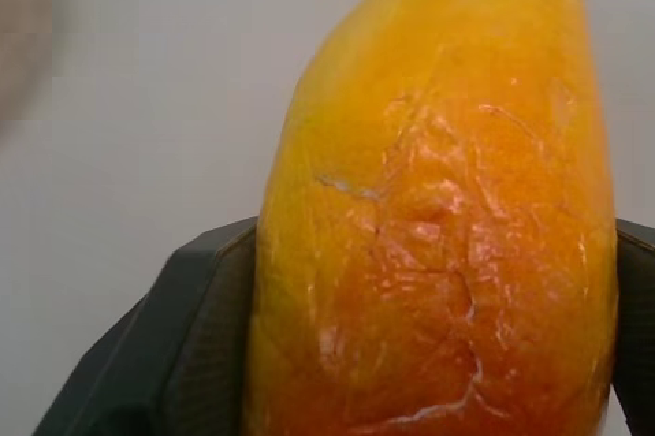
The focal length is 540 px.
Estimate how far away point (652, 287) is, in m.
0.07
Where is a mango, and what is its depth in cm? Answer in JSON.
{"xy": [436, 254], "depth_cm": 6.4}
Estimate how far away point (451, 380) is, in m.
0.06
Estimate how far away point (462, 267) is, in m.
0.06
